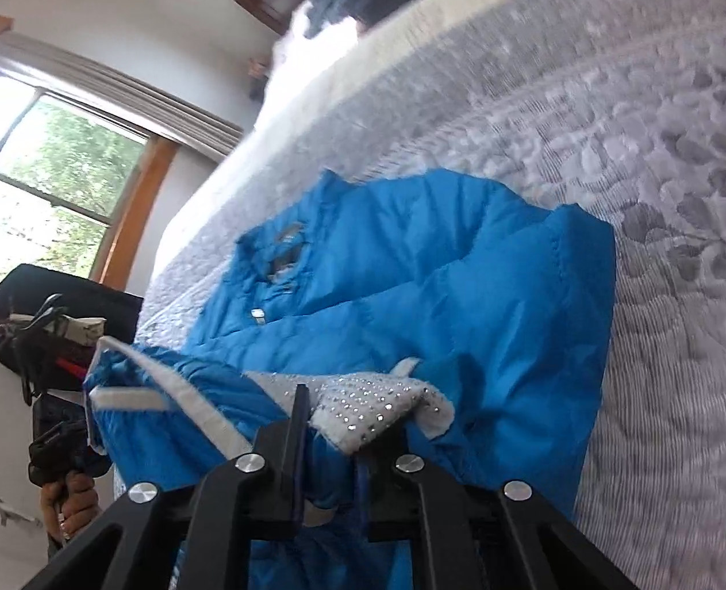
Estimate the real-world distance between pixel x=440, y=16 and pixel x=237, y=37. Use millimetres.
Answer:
2856 mm.
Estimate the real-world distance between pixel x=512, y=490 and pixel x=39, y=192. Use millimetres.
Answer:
2293 mm.
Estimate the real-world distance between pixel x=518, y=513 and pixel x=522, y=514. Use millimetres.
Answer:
1 mm.
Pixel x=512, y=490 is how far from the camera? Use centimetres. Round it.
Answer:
7 cm.
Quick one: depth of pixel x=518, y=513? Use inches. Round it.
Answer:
2 in.
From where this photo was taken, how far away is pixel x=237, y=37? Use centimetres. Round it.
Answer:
222 cm.
